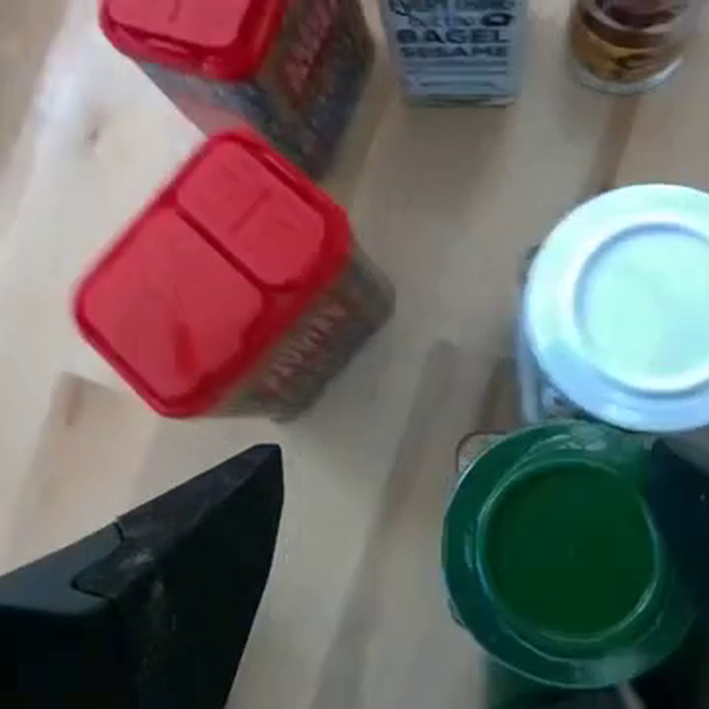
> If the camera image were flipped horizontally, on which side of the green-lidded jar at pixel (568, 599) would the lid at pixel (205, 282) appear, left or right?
Right
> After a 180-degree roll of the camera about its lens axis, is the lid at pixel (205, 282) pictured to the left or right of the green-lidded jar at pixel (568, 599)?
Right
